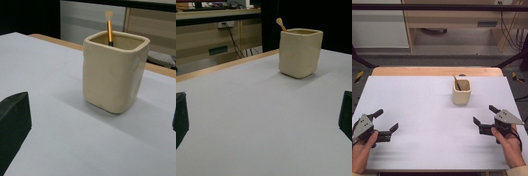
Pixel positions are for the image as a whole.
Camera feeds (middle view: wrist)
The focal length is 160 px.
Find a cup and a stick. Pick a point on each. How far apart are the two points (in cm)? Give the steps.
Cup: at (300, 53), depth ≈ 36.1 cm
Stick: at (281, 23), depth ≈ 37.2 cm
Offset in the image plane ≈ 8.2 cm
Depth offset = 37.2 − 36.1 = 1.1 cm
Straight-line distance = √(offset in the image plane² + depth offset²) = √(8.2² + 1.1²) = 8.3 cm
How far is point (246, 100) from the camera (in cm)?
31.8
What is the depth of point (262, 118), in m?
0.266
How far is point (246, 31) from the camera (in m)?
1.649
